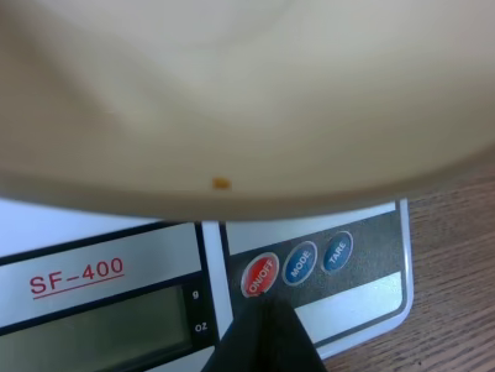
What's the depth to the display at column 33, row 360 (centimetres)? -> 10.1
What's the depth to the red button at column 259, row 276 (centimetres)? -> 12.6
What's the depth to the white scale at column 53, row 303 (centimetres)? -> 10.1
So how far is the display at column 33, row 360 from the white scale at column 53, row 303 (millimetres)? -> 15
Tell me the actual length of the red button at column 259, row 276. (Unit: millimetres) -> 15
